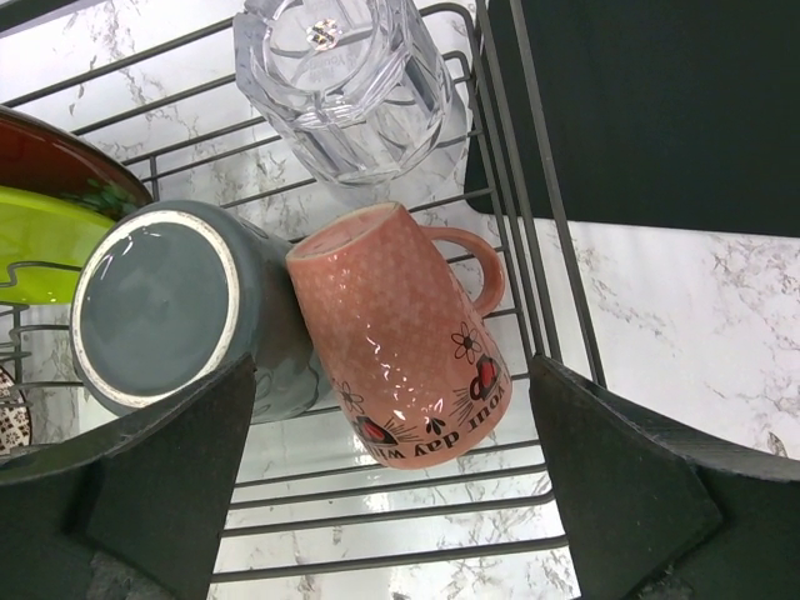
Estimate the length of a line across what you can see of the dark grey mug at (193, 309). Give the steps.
Physical size ≈ 8.4 cm
Opposite edges: (73, 303), (300, 315)
Apparent size = √((300 - 73)² + (315 - 303)²) = 227 px
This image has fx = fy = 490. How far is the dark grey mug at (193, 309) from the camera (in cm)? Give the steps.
Depth = focal length × physical size / apparent size = 490 × 8.4 / 227 = 18.1 cm
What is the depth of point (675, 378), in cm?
22.8
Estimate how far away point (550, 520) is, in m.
0.23
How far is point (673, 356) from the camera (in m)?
0.23
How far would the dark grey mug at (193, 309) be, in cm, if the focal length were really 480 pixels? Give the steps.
Depth = focal length × physical size / apparent size = 480 × 8.4 / 227 = 17.8 cm
